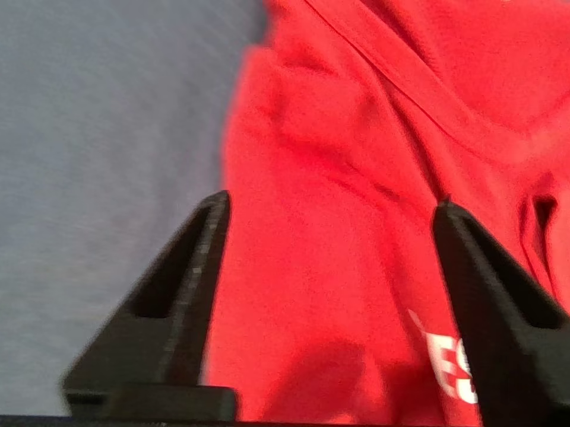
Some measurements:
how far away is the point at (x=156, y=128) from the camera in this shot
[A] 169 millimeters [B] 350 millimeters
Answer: A
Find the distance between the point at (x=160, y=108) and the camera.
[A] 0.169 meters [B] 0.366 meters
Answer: A
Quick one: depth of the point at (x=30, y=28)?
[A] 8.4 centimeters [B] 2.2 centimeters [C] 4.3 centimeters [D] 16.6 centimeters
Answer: D
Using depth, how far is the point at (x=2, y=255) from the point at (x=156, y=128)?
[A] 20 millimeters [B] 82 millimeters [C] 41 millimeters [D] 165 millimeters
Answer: B
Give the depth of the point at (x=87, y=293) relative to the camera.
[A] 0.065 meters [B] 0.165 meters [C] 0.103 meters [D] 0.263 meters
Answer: B
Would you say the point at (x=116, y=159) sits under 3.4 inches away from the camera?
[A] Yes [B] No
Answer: B
